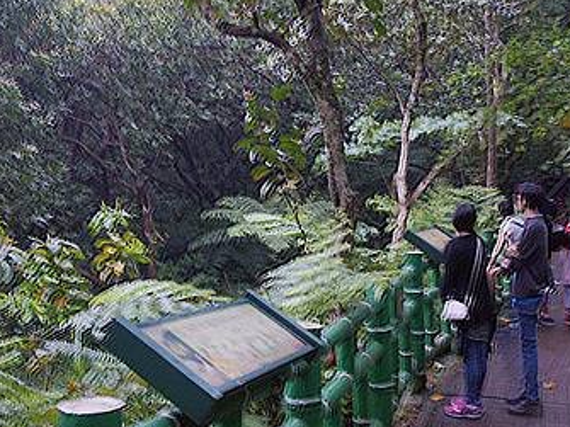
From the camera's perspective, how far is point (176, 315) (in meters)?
1.75

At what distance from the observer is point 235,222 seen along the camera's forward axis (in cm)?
1186

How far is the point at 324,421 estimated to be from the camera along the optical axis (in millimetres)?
2834

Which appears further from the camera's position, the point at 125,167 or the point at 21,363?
the point at 125,167

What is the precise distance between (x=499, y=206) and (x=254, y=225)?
400cm

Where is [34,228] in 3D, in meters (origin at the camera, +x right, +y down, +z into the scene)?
(-4.03, 0.24, 11.39)

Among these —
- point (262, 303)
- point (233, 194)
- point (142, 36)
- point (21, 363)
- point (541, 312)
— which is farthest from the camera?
point (233, 194)

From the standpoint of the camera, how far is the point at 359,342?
397cm

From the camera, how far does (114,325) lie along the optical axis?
1.56 metres

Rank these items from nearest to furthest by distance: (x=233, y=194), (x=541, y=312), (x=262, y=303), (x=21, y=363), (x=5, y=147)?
(x=262, y=303), (x=21, y=363), (x=541, y=312), (x=5, y=147), (x=233, y=194)

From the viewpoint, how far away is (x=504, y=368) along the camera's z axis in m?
5.43

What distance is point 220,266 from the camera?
13.3 m

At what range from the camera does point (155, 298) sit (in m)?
2.84

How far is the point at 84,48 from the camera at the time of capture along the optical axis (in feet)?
41.0

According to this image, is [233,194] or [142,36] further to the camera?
[233,194]

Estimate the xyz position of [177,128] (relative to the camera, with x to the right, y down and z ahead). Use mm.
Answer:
(-2083, -1663, 13587)

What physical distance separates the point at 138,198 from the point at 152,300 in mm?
11158

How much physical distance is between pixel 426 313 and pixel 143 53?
30.9ft

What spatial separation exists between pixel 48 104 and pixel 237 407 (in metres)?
11.7

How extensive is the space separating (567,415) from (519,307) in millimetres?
740

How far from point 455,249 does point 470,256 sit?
10cm

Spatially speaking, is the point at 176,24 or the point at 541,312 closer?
the point at 541,312

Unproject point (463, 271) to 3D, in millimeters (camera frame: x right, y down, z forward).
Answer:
(1084, 350, 4177)
